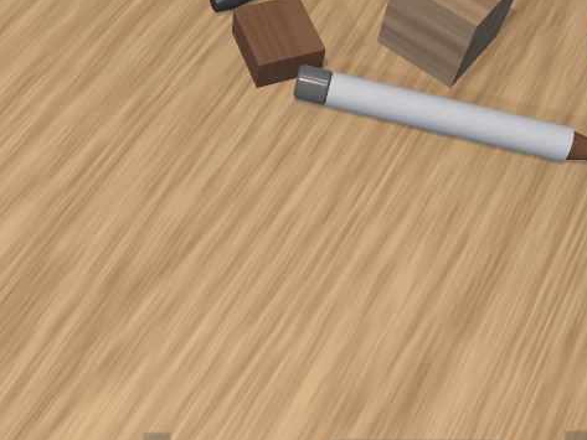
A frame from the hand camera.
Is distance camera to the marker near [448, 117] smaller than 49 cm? Yep
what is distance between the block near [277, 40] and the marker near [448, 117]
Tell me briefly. The marker near [448, 117] lies at a distance from the block near [277, 40] of about 7.0 cm.
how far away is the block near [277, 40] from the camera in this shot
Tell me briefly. The estimated depth of the block near [277, 40] from the camera is 31.6 cm.
